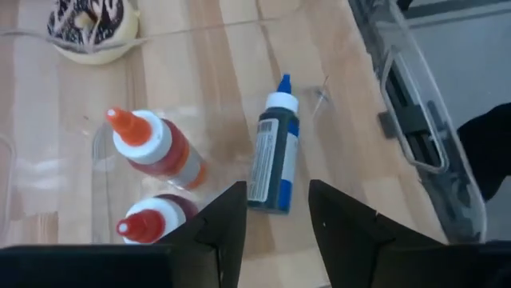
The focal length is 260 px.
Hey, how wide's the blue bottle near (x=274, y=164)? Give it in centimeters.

~3.3 cm.

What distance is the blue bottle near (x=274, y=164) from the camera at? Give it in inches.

~7.6 in.

